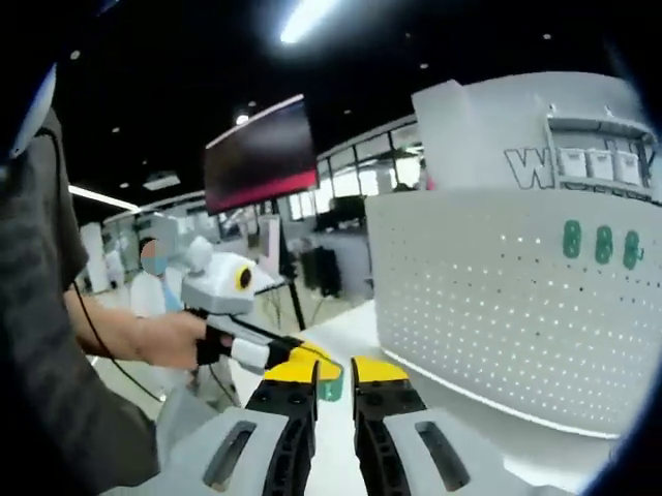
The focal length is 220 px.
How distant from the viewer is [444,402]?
0.31 metres

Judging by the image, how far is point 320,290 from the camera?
2.81 m

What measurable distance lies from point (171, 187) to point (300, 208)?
323.1 cm

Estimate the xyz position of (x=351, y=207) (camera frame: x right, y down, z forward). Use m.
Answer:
(0.226, -0.681, 3.023)

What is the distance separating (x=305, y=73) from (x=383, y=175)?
245.7 cm

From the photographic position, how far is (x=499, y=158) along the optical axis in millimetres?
1795

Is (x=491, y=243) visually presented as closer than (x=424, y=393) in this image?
Yes

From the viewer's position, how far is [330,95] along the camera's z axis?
7.989 ft

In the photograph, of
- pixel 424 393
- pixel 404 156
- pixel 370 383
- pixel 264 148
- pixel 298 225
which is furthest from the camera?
pixel 298 225

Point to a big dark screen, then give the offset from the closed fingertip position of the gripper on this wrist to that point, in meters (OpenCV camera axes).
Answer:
(261, 155), offset (-0.275, -0.414, 0.566)

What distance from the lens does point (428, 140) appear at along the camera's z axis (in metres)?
2.33

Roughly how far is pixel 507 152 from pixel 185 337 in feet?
9.34

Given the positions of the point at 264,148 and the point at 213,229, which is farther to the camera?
the point at 213,229

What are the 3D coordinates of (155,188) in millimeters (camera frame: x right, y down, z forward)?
(-3936, -1475, 3444)

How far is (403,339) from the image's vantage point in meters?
0.43

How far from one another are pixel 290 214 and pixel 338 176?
4.710 feet

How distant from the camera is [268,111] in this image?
636 mm

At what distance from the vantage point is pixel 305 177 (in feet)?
2.15
